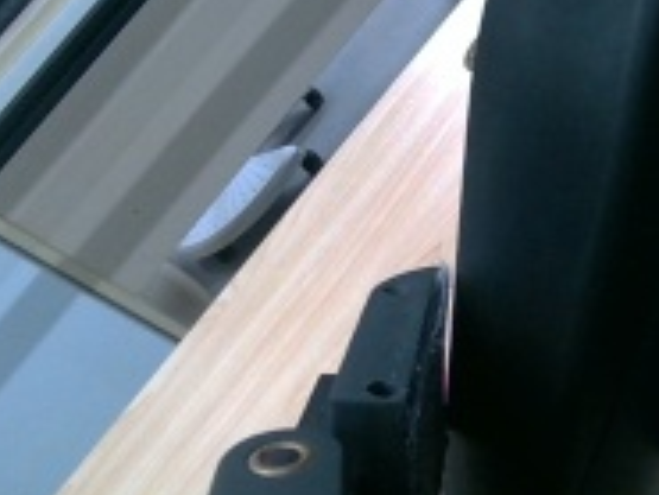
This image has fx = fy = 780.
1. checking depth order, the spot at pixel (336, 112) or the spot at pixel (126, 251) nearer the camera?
The spot at pixel (126, 251)
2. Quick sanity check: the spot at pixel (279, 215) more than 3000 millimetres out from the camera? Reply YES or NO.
NO
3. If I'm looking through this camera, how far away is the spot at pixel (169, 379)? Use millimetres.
569 millimetres
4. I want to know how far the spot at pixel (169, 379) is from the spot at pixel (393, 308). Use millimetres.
495 millimetres
